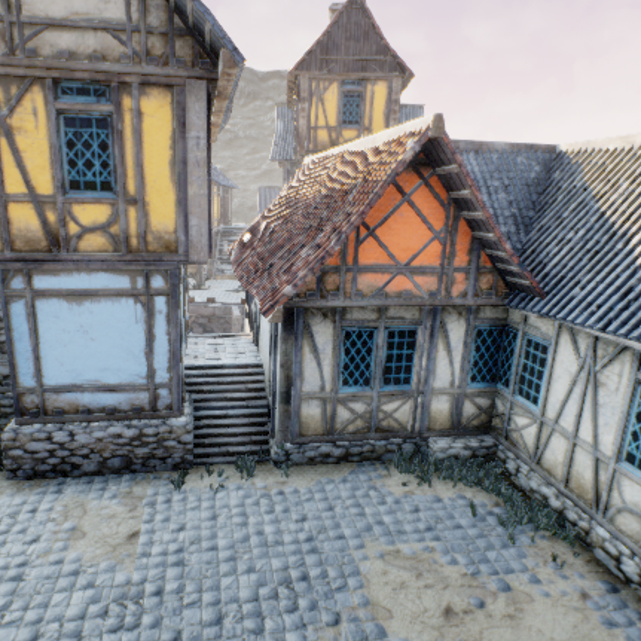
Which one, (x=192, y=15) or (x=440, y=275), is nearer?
(x=192, y=15)

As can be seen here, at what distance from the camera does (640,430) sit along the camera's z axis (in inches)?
281

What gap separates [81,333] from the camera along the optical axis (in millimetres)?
8141

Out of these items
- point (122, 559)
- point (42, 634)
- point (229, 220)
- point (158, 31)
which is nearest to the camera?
point (42, 634)

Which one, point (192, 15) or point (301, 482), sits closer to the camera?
point (192, 15)

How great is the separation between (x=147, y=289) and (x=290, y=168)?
58.7ft

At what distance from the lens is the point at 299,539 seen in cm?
741

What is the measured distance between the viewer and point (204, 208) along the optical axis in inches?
324

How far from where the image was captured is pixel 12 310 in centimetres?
776

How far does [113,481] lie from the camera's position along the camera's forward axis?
845 centimetres

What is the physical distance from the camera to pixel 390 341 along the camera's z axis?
31.0 feet

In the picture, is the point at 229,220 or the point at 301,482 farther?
the point at 229,220

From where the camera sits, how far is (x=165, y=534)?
7.23 metres

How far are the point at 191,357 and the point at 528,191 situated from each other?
840 cm

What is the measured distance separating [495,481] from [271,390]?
4.48 m

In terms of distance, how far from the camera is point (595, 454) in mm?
7842

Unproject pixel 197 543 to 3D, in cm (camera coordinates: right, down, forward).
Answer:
(-192, 343, 711)

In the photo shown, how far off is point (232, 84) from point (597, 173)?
7192mm

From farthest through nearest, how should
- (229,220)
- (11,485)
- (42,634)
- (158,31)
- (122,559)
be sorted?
(229,220), (11,485), (158,31), (122,559), (42,634)

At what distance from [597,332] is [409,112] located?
69.7 ft

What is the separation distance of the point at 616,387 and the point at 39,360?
30.8 feet

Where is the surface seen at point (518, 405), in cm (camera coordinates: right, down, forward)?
(376, 165, 960)

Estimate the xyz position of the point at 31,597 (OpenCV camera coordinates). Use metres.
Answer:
(-3.80, 3.64, 5.87)
